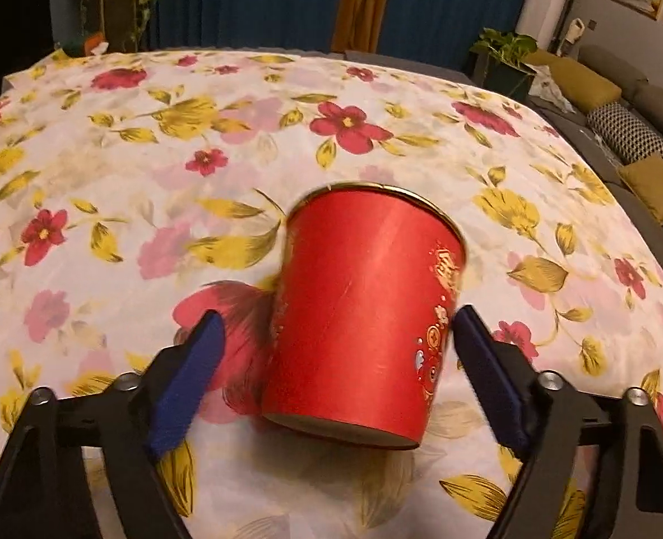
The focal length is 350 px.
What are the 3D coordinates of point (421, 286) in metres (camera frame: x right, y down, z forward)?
(0.028, 0.006, 0.105)

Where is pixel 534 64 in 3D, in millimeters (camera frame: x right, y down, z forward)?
(1487, -1436, 1824)

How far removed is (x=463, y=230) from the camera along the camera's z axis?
208 mm

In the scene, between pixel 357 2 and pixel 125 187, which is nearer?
pixel 125 187

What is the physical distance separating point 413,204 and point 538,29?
10.557ft

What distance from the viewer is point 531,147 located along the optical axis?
317 mm

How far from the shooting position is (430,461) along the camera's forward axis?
120mm

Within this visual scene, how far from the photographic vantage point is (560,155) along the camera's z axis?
32.7cm

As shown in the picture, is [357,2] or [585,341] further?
[357,2]

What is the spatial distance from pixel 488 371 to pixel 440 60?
3.188 m

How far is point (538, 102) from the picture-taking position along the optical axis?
154.0 cm

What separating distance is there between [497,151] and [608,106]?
7.163 feet

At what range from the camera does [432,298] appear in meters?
0.105

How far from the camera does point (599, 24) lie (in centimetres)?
159.1

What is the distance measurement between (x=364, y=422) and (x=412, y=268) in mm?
50

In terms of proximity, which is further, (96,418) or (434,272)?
(434,272)

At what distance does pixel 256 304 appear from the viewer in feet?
0.504

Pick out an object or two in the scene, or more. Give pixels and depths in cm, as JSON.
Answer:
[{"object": "flowered tablecloth", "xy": [119, 148], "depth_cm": 20.7}, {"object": "red cup", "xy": [366, 316], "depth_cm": 9.7}]
